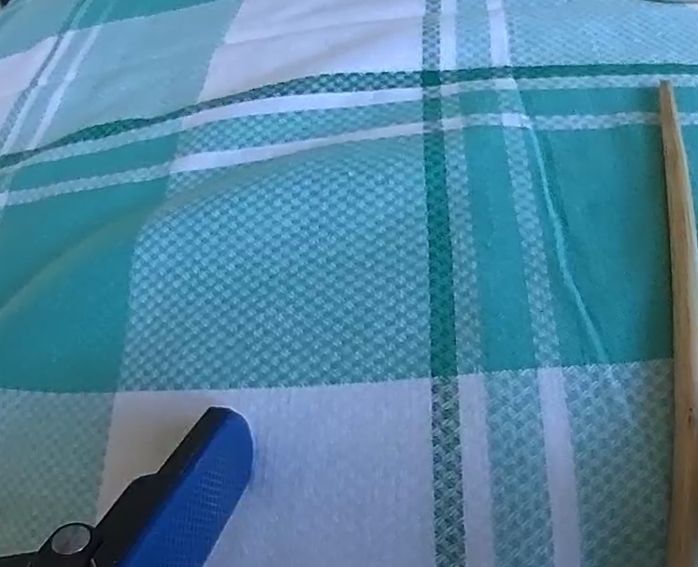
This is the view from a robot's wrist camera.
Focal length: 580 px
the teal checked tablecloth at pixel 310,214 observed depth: 145 mm
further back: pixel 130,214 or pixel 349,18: pixel 349,18
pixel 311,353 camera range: 125 mm
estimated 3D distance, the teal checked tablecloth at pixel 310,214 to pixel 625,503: 99 mm
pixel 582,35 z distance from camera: 163 mm
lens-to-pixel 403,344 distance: 122 mm
